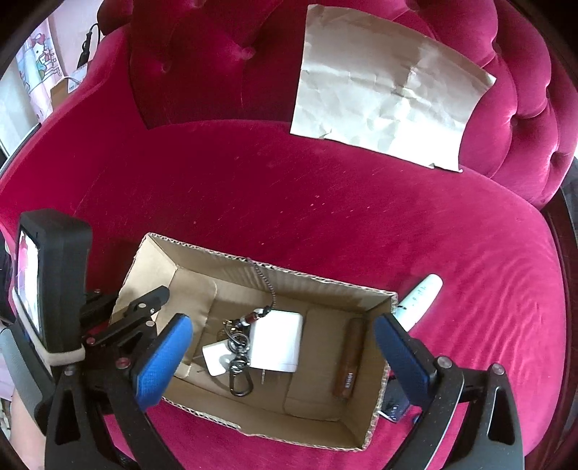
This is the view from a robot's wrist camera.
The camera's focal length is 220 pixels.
### How far away does the spot at pixel 451,355 sit from the point where this was shot? Answer in millimetres. Use a full sentence.
The spot at pixel 451,355 lies at roughly 176 millimetres from the camera.

### Kindly provide the distance between the spot at pixel 253,190 and the spot at pixel 123,280. Answer in millimetres. Use a full sentence.
From the spot at pixel 253,190 to the spot at pixel 123,280 it is 202 millimetres.

### Compute the depth of the spot at pixel 253,190 in camera coordinates. Answer in millimetres. Use a full sentence.
Judging by eye, the spot at pixel 253,190 is 273 millimetres from the camera.

### If you measured from the camera, would the spot at pixel 313,173 or the spot at pixel 123,280 be closer? Use a full sentence.
Comparing the spot at pixel 313,173 with the spot at pixel 123,280, the nearer to the camera is the spot at pixel 123,280.

### For this image, determine the depth of the spot at pixel 203,393. Answer in millimetres. Use a full sentence.
The camera sees the spot at pixel 203,393 at a depth of 157 millimetres.

### Judging from the image, how far is the spot at pixel 198,243 from the spot at pixel 236,229? Answer in millimetres. Use a full sentence.
The distance of the spot at pixel 198,243 from the spot at pixel 236,229 is about 48 millimetres.

### How far from the camera would you say the spot at pixel 236,229 is? Answer in millimetres. Use a full sentence.
The spot at pixel 236,229 has a depth from the camera of 249 millimetres.

### Estimate the distance between the camera and the spot at pixel 198,243. Answer in millimetres. Use a full sentence.
Relative to the camera, the spot at pixel 198,243 sits at a depth of 241 millimetres.

